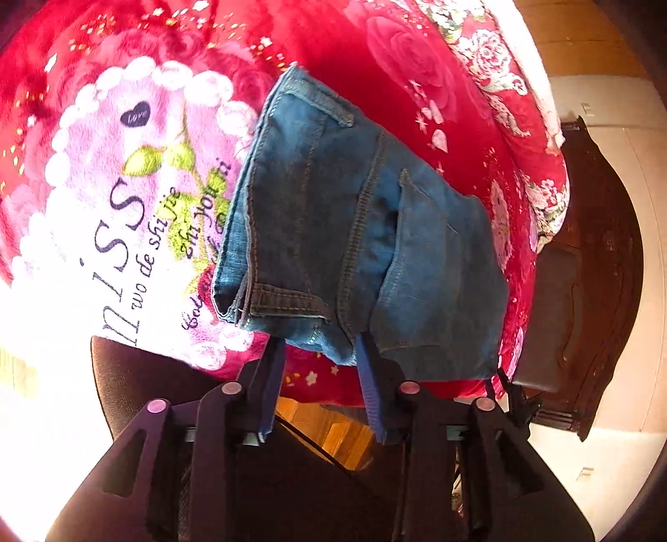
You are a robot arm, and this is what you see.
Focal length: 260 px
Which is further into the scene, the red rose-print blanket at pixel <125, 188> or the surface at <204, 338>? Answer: the surface at <204, 338>
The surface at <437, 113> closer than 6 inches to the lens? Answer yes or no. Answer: no
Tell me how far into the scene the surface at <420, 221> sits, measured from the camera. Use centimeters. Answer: around 21.0 centimeters
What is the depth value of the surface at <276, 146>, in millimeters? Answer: around 139 millimeters
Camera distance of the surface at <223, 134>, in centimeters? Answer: around 13.5 centimeters
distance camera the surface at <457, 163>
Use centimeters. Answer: around 33.0 centimeters
